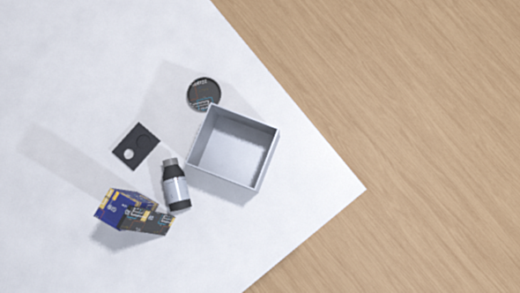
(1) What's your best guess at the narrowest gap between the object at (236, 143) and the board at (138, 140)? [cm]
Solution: 9 cm
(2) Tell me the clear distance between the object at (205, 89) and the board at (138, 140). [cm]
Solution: 9 cm
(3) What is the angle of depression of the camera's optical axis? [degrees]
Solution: 81 degrees
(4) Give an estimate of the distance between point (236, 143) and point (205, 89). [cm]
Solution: 13 cm
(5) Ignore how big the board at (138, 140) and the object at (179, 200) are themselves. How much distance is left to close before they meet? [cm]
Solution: 4 cm
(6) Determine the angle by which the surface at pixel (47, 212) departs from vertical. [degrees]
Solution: 90 degrees
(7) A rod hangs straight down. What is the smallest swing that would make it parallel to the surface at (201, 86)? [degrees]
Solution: 90 degrees
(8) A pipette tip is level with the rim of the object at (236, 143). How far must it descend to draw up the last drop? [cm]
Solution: 10 cm
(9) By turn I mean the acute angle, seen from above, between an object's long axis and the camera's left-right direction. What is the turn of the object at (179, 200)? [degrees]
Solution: 75 degrees
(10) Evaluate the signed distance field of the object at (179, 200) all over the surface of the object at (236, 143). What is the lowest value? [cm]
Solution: 2 cm
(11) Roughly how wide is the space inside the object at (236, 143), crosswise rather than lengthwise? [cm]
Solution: 12 cm
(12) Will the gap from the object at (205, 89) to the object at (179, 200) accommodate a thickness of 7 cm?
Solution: yes
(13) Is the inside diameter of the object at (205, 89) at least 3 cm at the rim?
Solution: yes
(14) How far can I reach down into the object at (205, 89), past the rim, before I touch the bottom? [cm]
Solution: 1 cm
